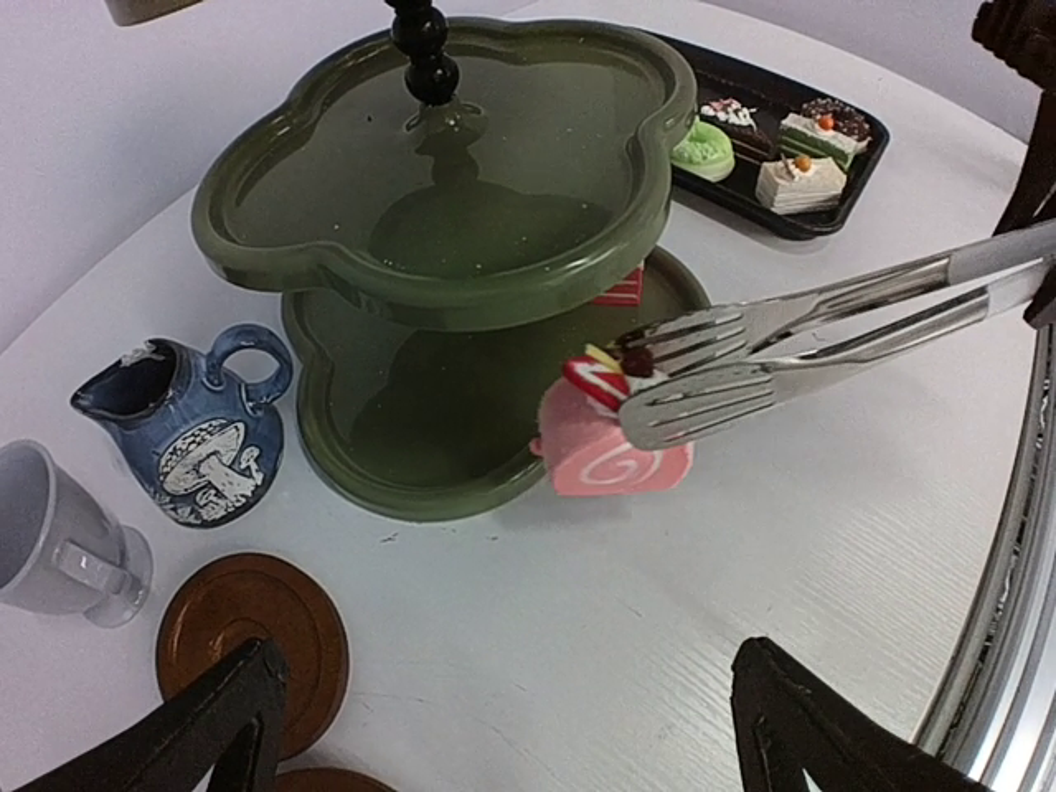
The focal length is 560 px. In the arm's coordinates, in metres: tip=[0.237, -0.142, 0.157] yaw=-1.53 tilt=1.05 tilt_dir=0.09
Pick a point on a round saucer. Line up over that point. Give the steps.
Round saucer: pixel (243, 598)
Going straight down, the gripper lands at: (541, 706)
Error right in the image ≈ -0.150 m
Error up in the image ≈ 0.045 m
Image right, in the arm's axes = (cos(yaw), sin(yaw)) = (cos(-1.53), sin(-1.53)) = (0.041, -0.999)
Image up, in the arm's axes = (-sin(yaw), cos(yaw)) = (0.999, 0.041)
Move = error right × image right + error up × image up = -0.150 × (0.041, -0.999) + 0.045 × (0.999, 0.041) = (0.039, 0.152) m
Target = tip + move = (0.237, -0.142) + (0.039, 0.152) = (0.276, 0.010) m
Length of the move = √(0.039² + 0.152²) = 0.157 m
Lined up already (within 0.02 m)? 0.157 ≥ 0.02, so no
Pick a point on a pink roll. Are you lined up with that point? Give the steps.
Pink roll: pixel (584, 449)
Going straight down, the gripper lands at: (541, 706)
Error right in the image ≈ 0.021 m
Error up in the image ≈ 0.091 m
Image right, in the arm's axes = (cos(yaw), sin(yaw)) = (cos(-1.53), sin(-1.53)) = (0.041, -0.999)
Image up, in the arm's axes = (-sin(yaw), cos(yaw)) = (0.999, 0.041)
Move = error right × image right + error up × image up = 0.021 × (0.041, -0.999) + 0.091 × (0.999, 0.041) = (0.092, -0.017) m
Target = tip + move = (0.237, -0.142) + (0.092, -0.017) = (0.329, -0.159) m
Length of the move = √(0.092² + (-0.017)²) = 0.094 m
Lined up (within 0.02 m)? 0.094 ≥ 0.02, so no
